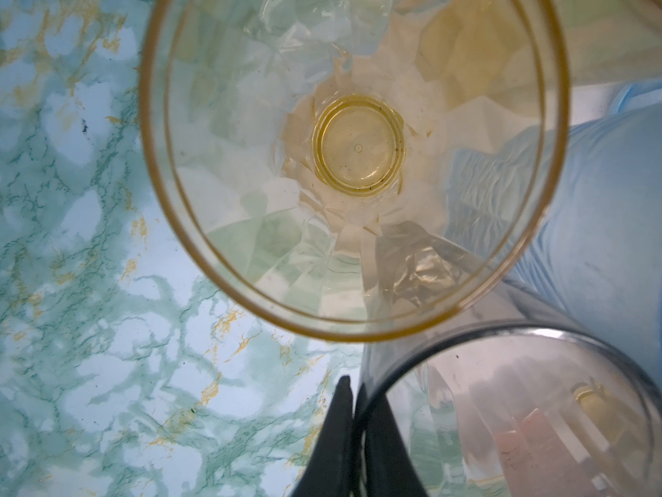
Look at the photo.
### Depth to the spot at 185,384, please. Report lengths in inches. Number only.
10.1

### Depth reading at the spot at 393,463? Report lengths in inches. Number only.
2.5

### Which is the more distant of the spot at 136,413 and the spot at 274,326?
spot at 136,413

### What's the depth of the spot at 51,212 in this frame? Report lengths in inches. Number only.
8.7

